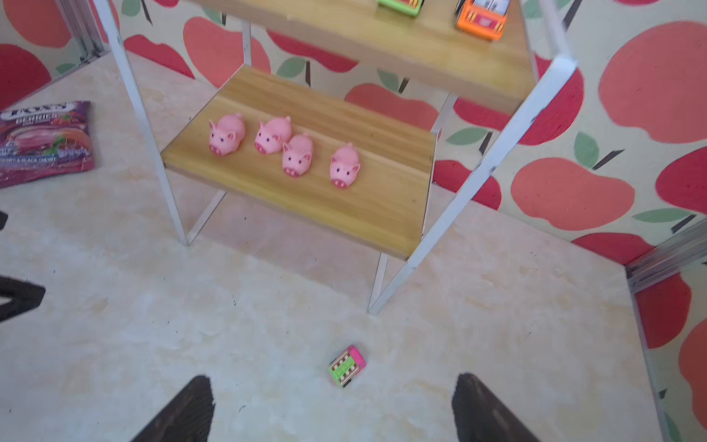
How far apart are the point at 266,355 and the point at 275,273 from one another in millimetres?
105

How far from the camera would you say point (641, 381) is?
49.0 cm

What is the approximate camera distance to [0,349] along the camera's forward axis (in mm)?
325

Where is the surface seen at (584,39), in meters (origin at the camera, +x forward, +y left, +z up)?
(0.426, -0.301, 0.223)

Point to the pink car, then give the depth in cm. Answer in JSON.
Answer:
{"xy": [347, 366], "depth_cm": 37.3}

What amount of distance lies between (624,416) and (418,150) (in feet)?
1.429

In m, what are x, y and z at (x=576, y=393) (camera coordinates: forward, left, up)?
(0.457, -0.302, -0.220)

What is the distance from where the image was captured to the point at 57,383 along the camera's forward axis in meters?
0.323

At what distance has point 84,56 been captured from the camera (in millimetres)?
650

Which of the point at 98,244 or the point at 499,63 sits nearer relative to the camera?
the point at 499,63

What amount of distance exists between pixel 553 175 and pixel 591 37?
213 millimetres

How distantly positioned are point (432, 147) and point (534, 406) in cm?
34.4

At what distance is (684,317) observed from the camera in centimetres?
54.7

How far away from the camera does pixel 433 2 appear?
0.773ft

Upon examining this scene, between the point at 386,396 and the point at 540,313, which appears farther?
the point at 540,313

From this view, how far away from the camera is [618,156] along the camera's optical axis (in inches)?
20.33

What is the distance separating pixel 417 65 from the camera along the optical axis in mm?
184

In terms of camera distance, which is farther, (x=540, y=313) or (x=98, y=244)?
(x=540, y=313)
